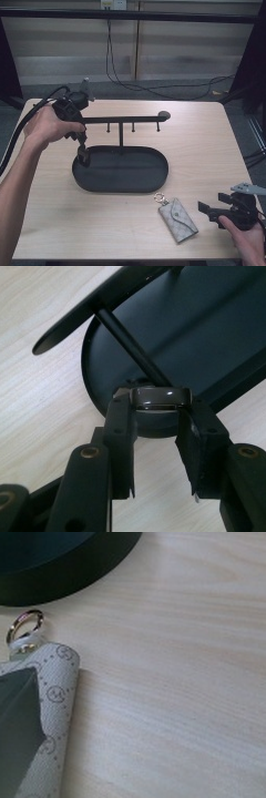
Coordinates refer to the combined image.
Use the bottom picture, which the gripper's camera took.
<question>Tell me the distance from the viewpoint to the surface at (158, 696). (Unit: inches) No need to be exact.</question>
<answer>Approx. 7 in.</answer>
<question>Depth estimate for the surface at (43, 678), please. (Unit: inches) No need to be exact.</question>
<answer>Approx. 6 in.</answer>
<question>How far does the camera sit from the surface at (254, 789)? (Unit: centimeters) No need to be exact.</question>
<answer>Approx. 13 cm.</answer>
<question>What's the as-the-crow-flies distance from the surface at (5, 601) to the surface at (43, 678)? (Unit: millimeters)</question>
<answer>Approx. 95 mm.</answer>
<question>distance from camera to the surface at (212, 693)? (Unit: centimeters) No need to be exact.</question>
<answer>Approx. 16 cm.</answer>
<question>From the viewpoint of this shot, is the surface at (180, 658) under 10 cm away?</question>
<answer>No.</answer>
